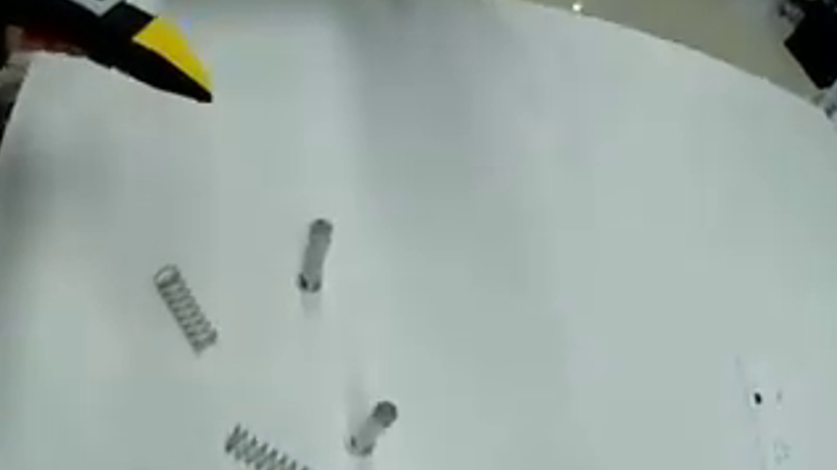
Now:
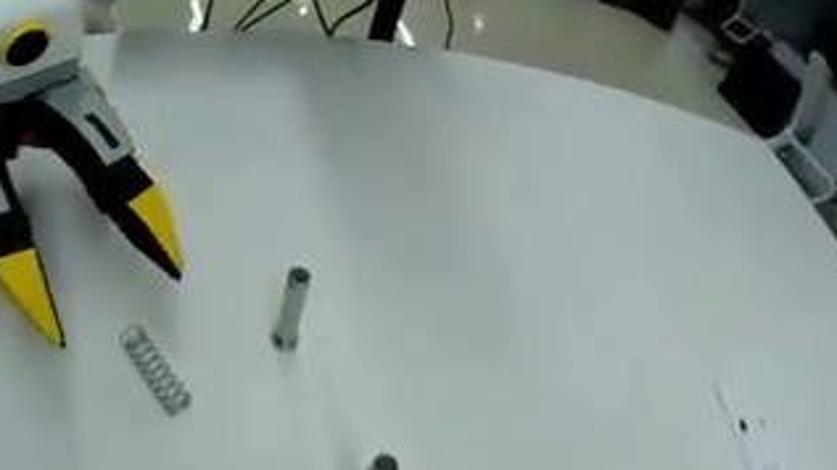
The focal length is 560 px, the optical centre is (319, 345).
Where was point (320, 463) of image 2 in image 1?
[333, 401]
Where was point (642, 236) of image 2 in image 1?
[678, 197]
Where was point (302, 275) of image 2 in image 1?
[325, 227]
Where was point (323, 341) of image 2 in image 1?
[345, 285]
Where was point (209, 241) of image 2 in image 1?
[242, 183]
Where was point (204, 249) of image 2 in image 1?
[237, 191]
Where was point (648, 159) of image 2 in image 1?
[693, 118]
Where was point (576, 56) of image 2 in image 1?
out of view
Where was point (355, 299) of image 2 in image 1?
[379, 246]
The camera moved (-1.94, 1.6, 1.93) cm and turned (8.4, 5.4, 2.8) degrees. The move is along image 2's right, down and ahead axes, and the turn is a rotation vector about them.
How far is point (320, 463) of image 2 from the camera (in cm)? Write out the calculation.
Match in image 1: (333, 401)
Lens distortion: small
Without the rotation = (333, 401) rotated by (-8.4, -5.4, -2.8) degrees = (285, 487)
Parallax in x = 285 − 320 = -35 px
Pixels from centre = 285 − 319 = -34 px
Depth = (focal length × move right − pixels from centre × move ahead) ÷ parallax = (560 × (-1.94) − (-34) × 1.93) ÷ (-35) = (-1086.4 − (-65.62)) ÷ (-35) = -1020.78 ÷ (-35) = 29.2 cm
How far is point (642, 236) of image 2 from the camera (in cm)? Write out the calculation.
Match in image 1: (678, 197)
Lens distortion: too large to triangulate
Depth by eye ≈ 46.3 cm
